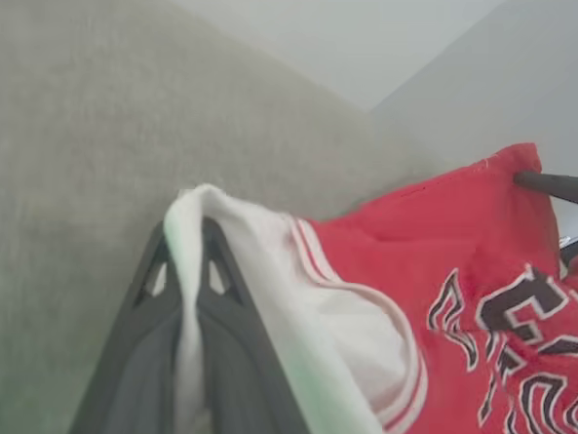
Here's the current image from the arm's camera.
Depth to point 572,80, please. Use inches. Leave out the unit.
33.1
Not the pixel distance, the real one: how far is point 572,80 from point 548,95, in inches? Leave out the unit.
1.5
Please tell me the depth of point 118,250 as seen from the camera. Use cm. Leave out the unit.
14.5
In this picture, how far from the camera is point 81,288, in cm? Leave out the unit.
12.9
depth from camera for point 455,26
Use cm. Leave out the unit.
68.8
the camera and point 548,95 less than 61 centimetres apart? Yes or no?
no
